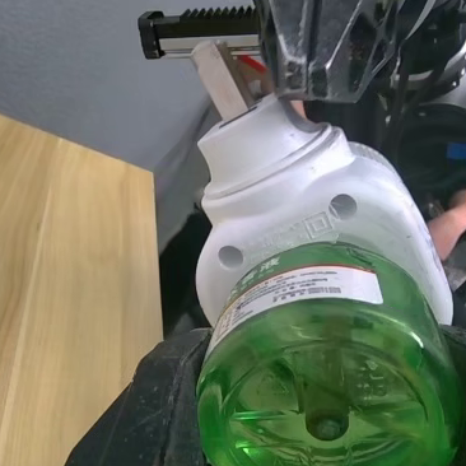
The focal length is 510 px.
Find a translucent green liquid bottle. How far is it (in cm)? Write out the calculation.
Position in the image: (330, 399)
Edges: (197, 385), (455, 374)
Size in the image = √((455 - 197)² + (385 - 374)²) = 258 px
Actual size ≈ 4.1 cm
Depth = focal length × actual size / size in the image = 510 × 4.1 / 258 = 8.1 cm
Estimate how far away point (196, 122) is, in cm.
85.7
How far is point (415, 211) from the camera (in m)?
0.112
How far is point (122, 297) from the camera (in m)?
0.409
